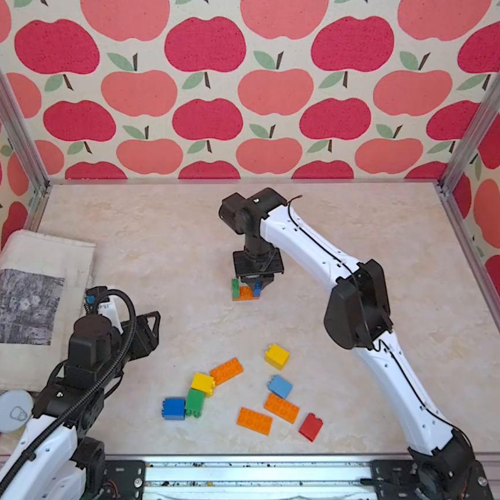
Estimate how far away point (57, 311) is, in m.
0.950
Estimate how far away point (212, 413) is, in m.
0.832
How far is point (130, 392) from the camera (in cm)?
86.9
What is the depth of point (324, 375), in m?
0.881
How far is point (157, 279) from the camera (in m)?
1.045
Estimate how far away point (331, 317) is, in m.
0.670
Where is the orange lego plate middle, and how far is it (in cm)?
(275, 404), 83.4 cm
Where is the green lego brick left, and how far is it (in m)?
(195, 399), 0.832 m
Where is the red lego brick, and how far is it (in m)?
(311, 427), 0.806 m
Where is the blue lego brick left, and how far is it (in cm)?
(172, 409), 81.4 cm
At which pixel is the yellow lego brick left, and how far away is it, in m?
(205, 383), 0.844 m
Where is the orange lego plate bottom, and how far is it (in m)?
(256, 422), 0.812 m
